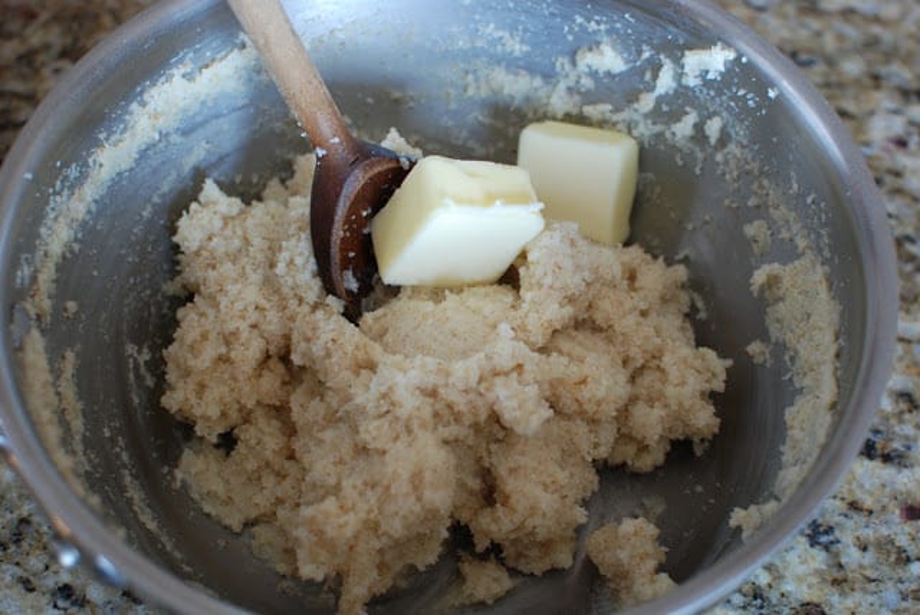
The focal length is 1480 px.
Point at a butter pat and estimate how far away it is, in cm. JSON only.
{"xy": [454, 223], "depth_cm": 39.5}
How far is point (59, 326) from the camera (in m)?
0.386
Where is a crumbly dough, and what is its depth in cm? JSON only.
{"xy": [630, 561], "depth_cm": 38.4}
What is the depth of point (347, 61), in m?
0.452
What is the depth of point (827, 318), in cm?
38.8
